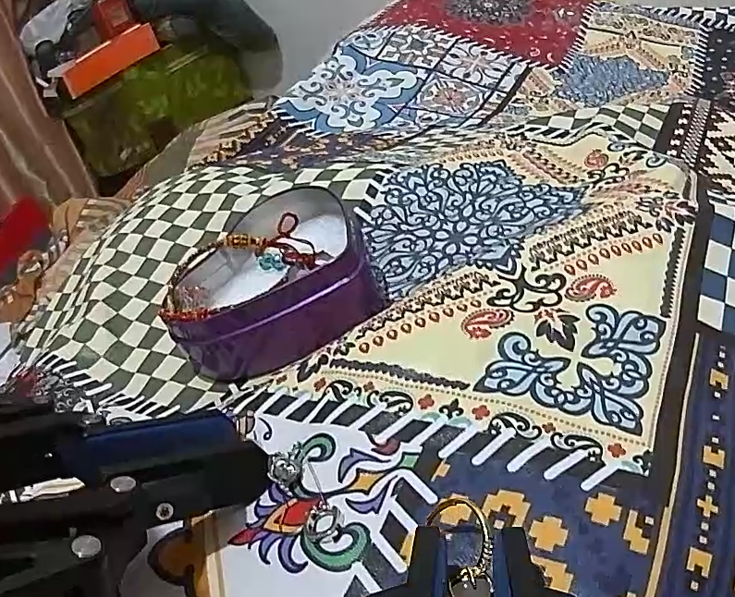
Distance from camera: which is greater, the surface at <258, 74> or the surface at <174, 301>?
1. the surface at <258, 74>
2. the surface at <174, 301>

1.

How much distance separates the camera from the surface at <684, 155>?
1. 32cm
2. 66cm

1.

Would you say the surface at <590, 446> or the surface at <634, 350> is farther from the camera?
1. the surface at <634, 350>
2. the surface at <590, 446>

1.

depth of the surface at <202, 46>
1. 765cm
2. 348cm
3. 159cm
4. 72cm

3.

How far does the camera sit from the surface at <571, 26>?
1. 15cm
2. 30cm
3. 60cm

3.

